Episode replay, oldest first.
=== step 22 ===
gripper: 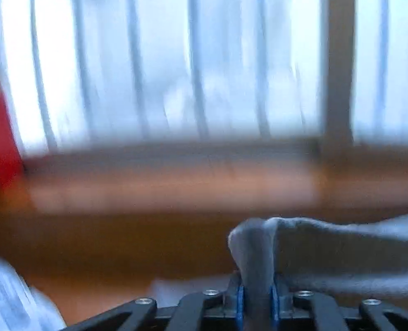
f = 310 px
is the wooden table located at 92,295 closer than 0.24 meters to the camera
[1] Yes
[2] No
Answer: 2
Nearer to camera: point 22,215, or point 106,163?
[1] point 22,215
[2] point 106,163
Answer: 1
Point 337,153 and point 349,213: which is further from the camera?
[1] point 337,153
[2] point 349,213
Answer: 1
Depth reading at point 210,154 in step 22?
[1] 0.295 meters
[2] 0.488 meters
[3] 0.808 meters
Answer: 2
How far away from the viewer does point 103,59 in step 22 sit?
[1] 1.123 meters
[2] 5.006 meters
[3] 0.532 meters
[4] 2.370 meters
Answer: 3
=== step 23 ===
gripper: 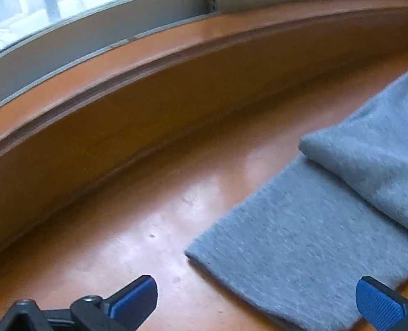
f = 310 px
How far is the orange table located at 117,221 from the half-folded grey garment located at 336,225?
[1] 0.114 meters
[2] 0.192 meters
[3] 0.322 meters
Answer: 2
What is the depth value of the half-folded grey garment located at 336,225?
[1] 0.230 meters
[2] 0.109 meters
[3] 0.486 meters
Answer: 1
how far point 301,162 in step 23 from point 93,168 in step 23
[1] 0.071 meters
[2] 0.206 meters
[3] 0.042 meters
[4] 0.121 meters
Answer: 2
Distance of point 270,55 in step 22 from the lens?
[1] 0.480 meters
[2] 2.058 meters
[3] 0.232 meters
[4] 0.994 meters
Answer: 1
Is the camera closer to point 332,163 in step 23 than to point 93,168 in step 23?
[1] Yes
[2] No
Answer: 1
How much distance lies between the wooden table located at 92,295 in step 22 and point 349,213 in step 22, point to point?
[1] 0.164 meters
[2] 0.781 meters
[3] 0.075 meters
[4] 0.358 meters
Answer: 4
